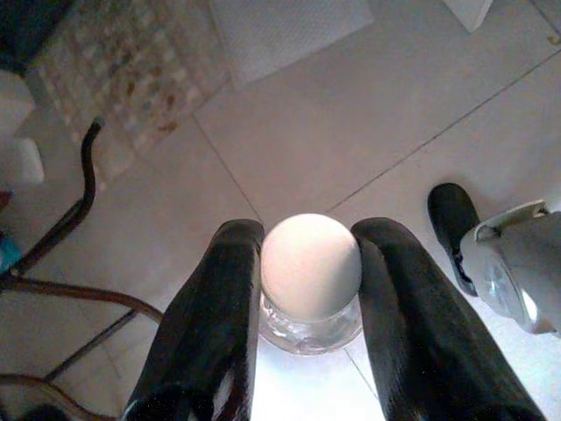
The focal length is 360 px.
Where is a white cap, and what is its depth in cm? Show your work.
Location: (310, 254)
Edge pixels: (311, 214), (311, 320)
Span in pixels = 320 - 214 = 106 px
Real span ≈ 2.5 cm
Depth = focal length × real span / span in pixels = 360 × 2.5 / 106 = 8.5 cm
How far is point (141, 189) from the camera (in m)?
0.831
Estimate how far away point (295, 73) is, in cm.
67.3
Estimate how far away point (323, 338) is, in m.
0.099
